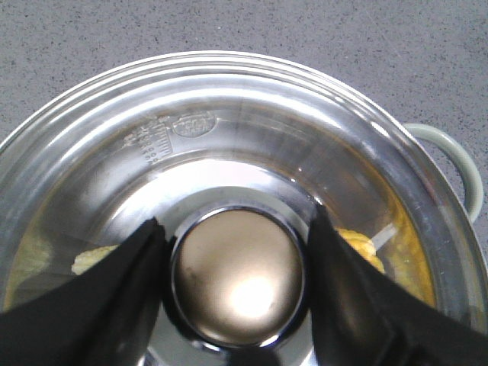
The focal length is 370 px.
- How broad is the steel lid knob at column 235, row 275? Use centimeters. Return JSON.
- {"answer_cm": 3.8}
- What's the distance to the steel lid knob at column 235, row 275 from the camera position? Use centimeters. Return JSON.
- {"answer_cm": 10.4}
